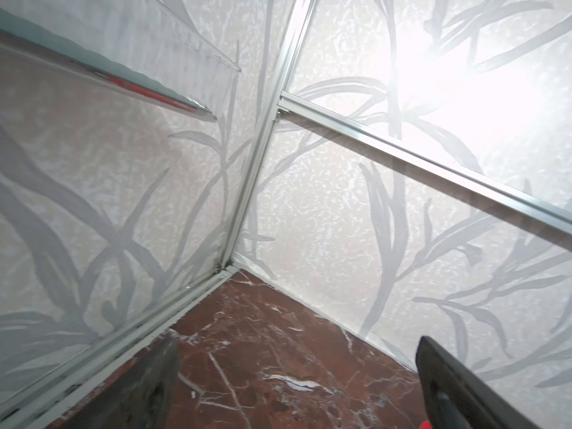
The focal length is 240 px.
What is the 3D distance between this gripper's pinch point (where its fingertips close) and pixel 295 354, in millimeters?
397

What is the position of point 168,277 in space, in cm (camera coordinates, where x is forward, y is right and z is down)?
(49.3, -23.4, 11.9)

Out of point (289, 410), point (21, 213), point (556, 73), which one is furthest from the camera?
point (556, 73)

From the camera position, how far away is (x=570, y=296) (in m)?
0.433

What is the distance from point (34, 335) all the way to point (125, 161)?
220 mm

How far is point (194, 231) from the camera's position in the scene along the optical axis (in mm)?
511

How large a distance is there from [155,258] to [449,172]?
55.7 cm

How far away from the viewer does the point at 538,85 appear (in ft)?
1.300

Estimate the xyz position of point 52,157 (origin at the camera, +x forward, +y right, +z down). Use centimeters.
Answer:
(24.5, -22.8, -5.2)

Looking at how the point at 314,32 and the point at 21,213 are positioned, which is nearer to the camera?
the point at 21,213

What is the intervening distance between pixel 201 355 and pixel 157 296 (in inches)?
6.70

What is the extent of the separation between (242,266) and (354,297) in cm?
29.2

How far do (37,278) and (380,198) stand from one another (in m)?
0.547

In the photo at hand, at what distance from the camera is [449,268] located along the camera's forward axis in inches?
19.48

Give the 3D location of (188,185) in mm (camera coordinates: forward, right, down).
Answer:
(437, -173, -49)

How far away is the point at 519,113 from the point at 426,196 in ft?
0.651

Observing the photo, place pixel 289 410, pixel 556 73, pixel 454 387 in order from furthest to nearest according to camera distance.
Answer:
pixel 556 73 > pixel 289 410 > pixel 454 387

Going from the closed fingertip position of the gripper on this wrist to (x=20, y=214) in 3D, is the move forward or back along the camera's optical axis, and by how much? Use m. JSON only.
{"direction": "forward", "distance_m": 0.148}

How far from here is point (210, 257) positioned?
2.032 feet

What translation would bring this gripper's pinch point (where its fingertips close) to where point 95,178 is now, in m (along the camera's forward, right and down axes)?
(0.196, -0.224, -0.089)

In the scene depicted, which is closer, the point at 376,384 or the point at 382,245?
the point at 376,384

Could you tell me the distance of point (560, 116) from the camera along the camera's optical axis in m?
0.393

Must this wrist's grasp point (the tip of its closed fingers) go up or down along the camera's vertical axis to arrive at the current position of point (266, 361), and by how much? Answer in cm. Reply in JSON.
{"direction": "down", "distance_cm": 18.1}

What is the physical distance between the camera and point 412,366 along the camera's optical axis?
1.784 ft

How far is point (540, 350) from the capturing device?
0.462 meters

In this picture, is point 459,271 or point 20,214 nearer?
point 20,214

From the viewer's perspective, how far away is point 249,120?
519 millimetres
